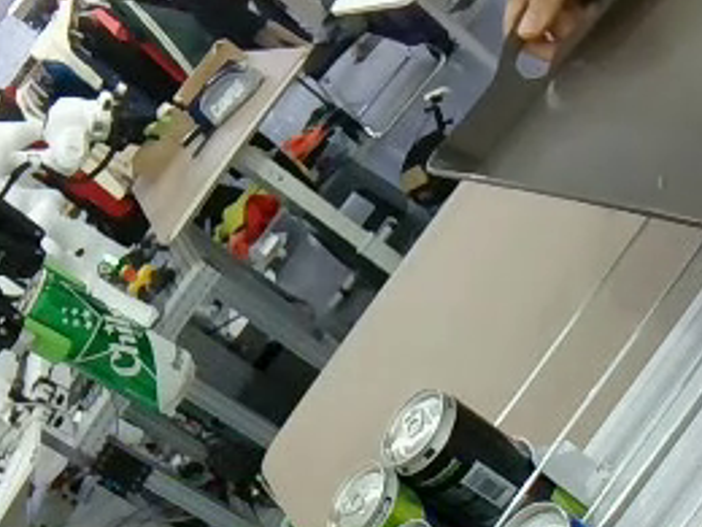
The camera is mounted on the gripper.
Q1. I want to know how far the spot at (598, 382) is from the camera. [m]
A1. The depth is 0.70 meters.

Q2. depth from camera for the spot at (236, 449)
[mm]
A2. I'd say 3024 millimeters.

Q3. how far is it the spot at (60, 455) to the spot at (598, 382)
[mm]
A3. Looks like 2477 millimeters.

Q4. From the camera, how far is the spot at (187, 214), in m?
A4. 2.36 meters or so.

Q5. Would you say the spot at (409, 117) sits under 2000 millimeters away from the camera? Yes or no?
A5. No

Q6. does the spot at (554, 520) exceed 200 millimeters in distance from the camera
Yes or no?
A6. Yes

